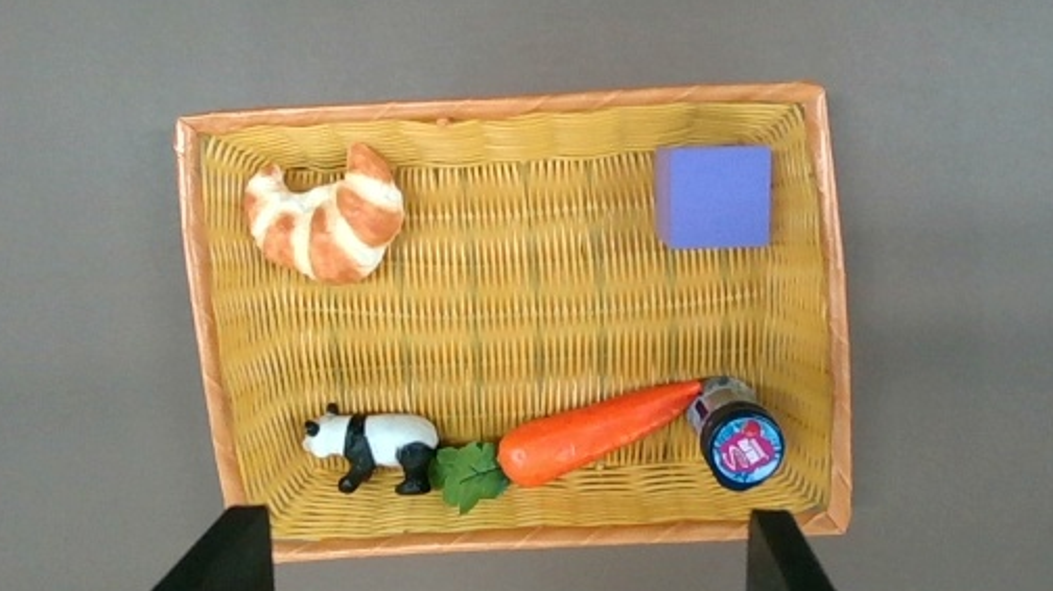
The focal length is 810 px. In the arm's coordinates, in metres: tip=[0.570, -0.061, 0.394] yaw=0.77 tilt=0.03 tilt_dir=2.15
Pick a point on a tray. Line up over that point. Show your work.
Tray: pixel (527, 295)
Where the gripper would land: (543, 308)
Offset right in the image ≈ -0.011 m
Offset up in the image ≈ 0.009 m
Image right, in the arm's axes = (cos(yaw), sin(yaw)) = (cos(0.77), sin(0.77)) = (0.718, 0.696)
Image up, in the arm's axes = (-sin(yaw), cos(yaw)) = (-0.696, 0.718)
Move = offset right × image right + offset up × image up = -0.011 × (0.718, 0.696) + 0.009 × (-0.696, 0.718) = (-0.014, -0.001) m
Target = tip + move = (0.570, -0.061) + (-0.014, -0.001) = (0.556, -0.062) m
Length of the move = √((-0.014)² + (-0.001)²) = 0.014 m
Lined up before the move (within 0.02 m)? 0.014 < 0.02, so yes
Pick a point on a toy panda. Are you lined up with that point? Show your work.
Toy panda: pixel (383, 439)
Where the gripper would land: (543, 308)
Offset right in the image ≈ -0.107 m
Offset up in the image ≈ -0.082 m
Image right, in the arm's axes = (cos(yaw), sin(yaw)) = (cos(0.77), sin(0.77)) = (0.718, 0.696)
Image up, in the arm's axes = (-sin(yaw), cos(yaw)) = (-0.696, 0.718)
Move = offset right × image right + offset up × image up = -0.107 × (0.718, 0.696) + (-0.082) × (-0.696, 0.718) = (-0.020, -0.133) m
Target = tip + move = (0.570, -0.061) + (-0.020, -0.133) = (0.550, -0.194) m
Length of the move = √((-0.020)² + (-0.133)²) = 0.134 m
Lined up (within 0.02 m)? 0.134 ≥ 0.02, so no
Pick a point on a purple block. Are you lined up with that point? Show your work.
Purple block: pixel (713, 191)
Where the gripper would land: (543, 308)
Offset right in the image ≈ 0.105 m
Offset up in the image ≈ 0.077 m
Image right, in the arm's axes = (cos(yaw), sin(yaw)) = (cos(0.77), sin(0.77)) = (0.718, 0.696)
Image up, in the arm's axes = (-sin(yaw), cos(yaw)) = (-0.696, 0.718)
Move = offset right × image right + offset up × image up = 0.105 × (0.718, 0.696) + 0.077 × (-0.696, 0.718) = (0.022, 0.128) m
Target = tip + move = (0.570, -0.061) + (0.022, 0.128) = (0.592, 0.067) m
Length of the move = √(0.022² + 0.128²) = 0.130 m
Lined up (within 0.02 m)? 0.130 ≥ 0.02, so no
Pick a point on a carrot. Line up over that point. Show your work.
Carrot: pixel (550, 445)
Where the gripper would land: (543, 308)
Offset right in the image ≈ 0.003 m
Offset up in the image ≈ -0.088 m
Image right, in the arm's axes = (cos(yaw), sin(yaw)) = (cos(0.77), sin(0.77)) = (0.718, 0.696)
Image up, in the arm's axes = (-sin(yaw), cos(yaw)) = (-0.696, 0.718)
Move = offset right × image right + offset up × image up = 0.003 × (0.718, 0.696) + (-0.088) × (-0.696, 0.718) = (0.063, -0.061) m
Target = tip + move = (0.570, -0.061) + (0.063, -0.061) = (0.633, -0.122) m
Length of the move = √(0.063² + (-0.061)²) = 0.088 m
Lined up before the move (within 0.02 m)? 0.088 ≥ 0.02, so no
